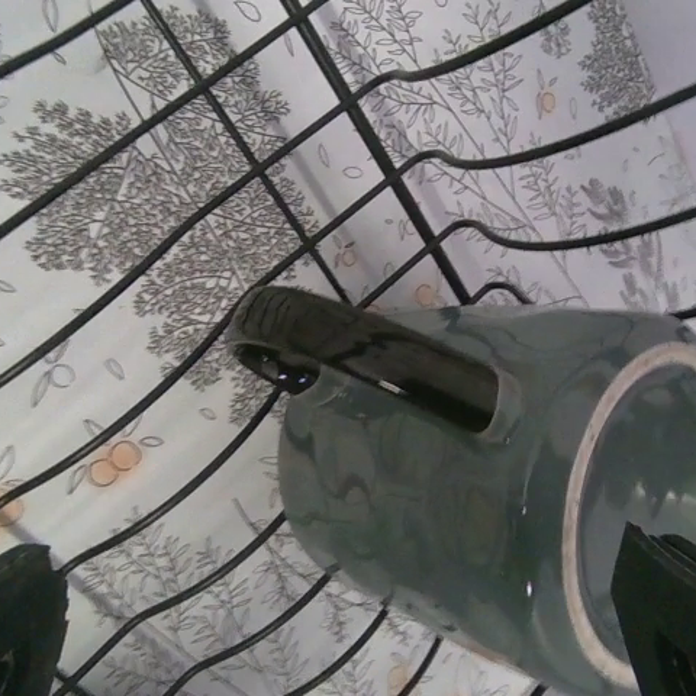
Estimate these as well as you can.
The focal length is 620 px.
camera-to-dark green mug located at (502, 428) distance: 5 in
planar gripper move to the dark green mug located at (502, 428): right: 1 in, then up: 0 in
